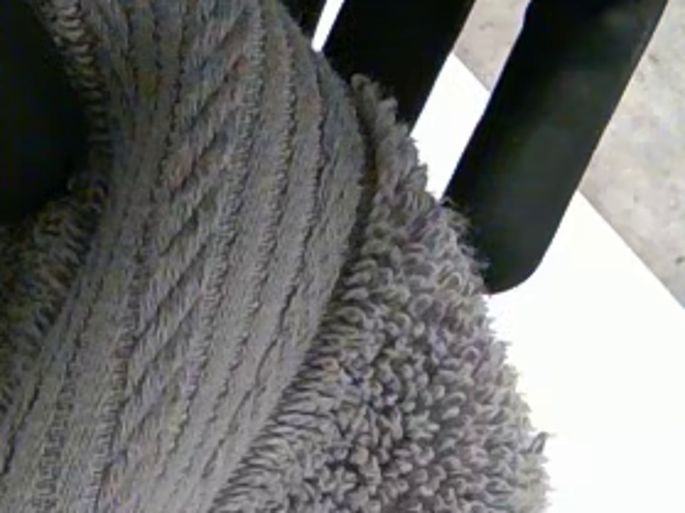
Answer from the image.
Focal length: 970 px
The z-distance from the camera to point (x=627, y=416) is 471 mm.
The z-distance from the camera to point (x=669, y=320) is 604 mm.
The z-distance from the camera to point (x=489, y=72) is 646 mm.
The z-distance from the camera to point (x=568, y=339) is 477 mm.
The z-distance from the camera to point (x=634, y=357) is 524 mm.
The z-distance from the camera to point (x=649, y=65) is 610 mm.
